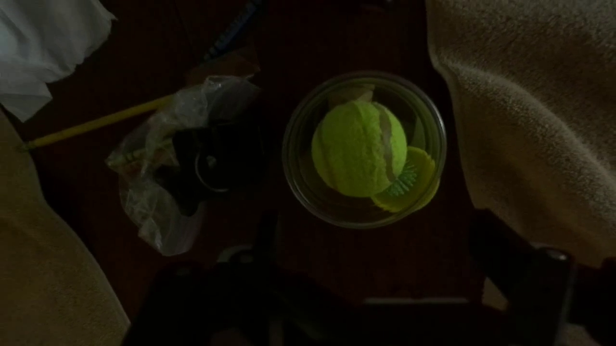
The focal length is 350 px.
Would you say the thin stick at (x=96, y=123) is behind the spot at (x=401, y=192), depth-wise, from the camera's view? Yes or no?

yes

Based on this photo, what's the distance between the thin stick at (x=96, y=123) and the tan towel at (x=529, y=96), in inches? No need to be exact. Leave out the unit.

14

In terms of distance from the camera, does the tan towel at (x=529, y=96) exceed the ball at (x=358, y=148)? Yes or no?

yes

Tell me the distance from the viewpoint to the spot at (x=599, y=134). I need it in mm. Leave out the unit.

310

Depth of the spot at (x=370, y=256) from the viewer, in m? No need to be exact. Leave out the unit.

0.36

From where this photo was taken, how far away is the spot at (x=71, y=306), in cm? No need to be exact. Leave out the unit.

38

